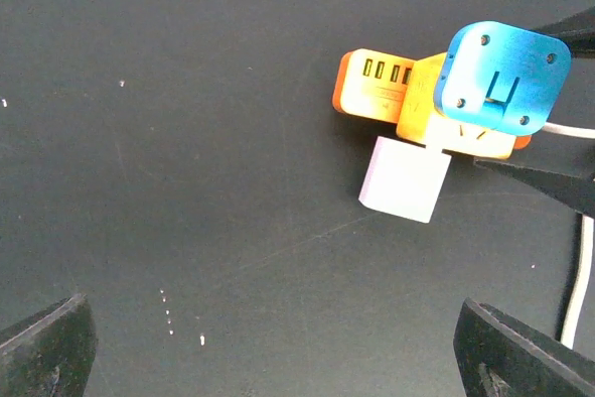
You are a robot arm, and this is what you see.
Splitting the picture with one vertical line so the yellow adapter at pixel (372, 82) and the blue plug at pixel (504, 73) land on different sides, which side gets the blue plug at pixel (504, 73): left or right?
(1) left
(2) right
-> (2) right
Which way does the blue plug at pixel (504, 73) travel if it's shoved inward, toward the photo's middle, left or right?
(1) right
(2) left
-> (2) left
